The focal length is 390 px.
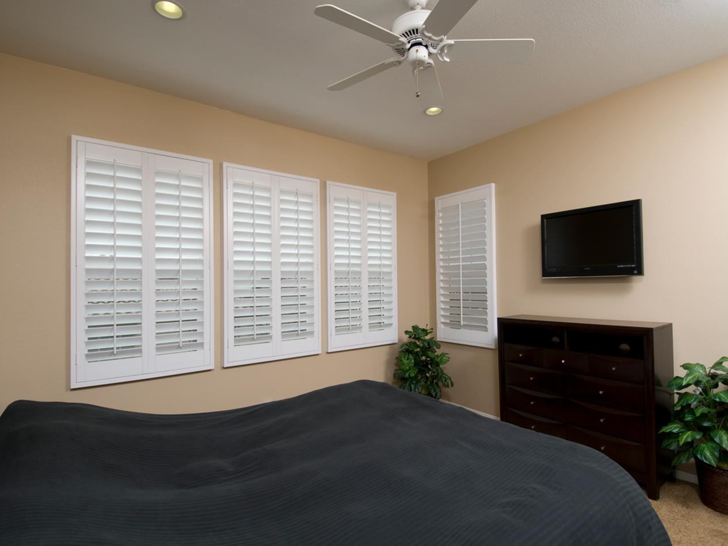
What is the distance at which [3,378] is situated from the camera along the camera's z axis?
234 cm

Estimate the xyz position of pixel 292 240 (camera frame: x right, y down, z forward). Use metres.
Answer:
(-0.64, -0.29, 3.49)

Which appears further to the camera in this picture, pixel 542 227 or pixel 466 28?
pixel 542 227

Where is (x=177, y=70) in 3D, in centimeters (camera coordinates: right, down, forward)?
(-124, -134, 259)

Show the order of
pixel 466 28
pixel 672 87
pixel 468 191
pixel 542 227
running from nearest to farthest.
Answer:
pixel 466 28, pixel 672 87, pixel 542 227, pixel 468 191

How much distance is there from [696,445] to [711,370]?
49 centimetres

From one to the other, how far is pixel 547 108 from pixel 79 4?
126 inches

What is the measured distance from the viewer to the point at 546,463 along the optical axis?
54.0 inches

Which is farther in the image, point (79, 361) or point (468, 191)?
point (468, 191)

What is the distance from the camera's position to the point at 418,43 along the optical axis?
5.78ft

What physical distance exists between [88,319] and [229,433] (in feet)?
5.01

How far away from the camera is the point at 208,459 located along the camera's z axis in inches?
59.4

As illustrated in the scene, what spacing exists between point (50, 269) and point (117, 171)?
777 millimetres

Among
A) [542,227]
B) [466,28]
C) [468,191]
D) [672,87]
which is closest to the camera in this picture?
[466,28]

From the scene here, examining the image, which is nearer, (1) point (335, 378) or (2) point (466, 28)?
(2) point (466, 28)

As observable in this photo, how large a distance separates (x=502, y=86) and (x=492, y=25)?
2.44 ft

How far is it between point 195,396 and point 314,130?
251cm

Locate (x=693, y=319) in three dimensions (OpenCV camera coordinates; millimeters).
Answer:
(2206, 313, 2613)

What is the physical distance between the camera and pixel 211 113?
3137mm

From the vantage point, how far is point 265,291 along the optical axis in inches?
130

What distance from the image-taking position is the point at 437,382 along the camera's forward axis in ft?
12.7

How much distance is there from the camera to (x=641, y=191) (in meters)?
2.87

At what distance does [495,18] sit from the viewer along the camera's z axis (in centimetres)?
210
